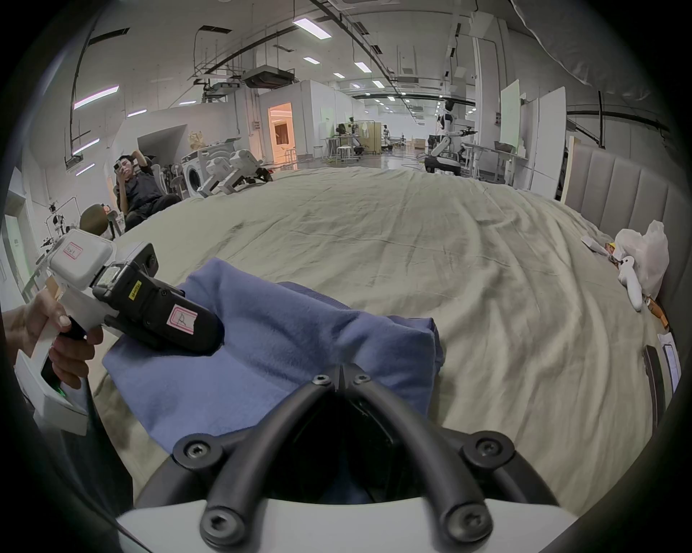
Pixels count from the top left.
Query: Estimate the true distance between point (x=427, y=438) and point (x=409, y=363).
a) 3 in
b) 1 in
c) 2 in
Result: a
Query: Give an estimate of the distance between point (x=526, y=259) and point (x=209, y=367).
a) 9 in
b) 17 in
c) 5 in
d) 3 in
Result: b
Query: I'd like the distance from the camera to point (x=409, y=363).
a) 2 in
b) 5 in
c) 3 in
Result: b
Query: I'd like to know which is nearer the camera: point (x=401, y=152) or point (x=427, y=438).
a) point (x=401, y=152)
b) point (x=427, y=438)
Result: b
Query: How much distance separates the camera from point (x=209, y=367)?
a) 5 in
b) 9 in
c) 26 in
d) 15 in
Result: a
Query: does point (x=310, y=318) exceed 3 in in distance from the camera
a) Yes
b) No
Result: a
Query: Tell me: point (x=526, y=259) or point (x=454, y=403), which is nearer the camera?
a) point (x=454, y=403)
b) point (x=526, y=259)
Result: a
